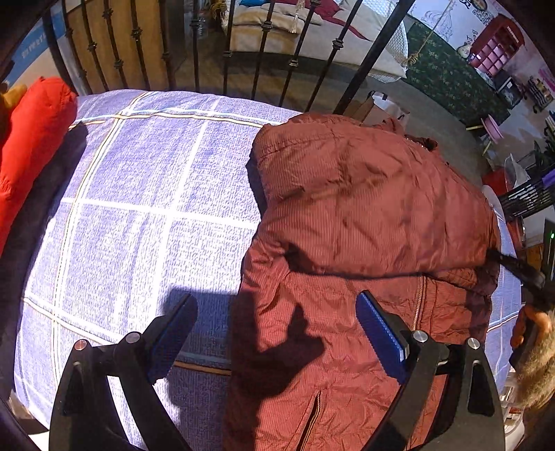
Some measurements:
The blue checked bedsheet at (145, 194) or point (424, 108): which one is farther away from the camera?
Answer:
Out of the blue checked bedsheet at (145, 194) and point (424, 108), the one further from the camera is point (424, 108).
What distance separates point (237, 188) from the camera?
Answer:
From the look of it, point (237, 188) is 236 mm from the camera.
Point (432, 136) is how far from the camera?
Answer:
The estimated depth of point (432, 136) from the camera is 1196 mm.
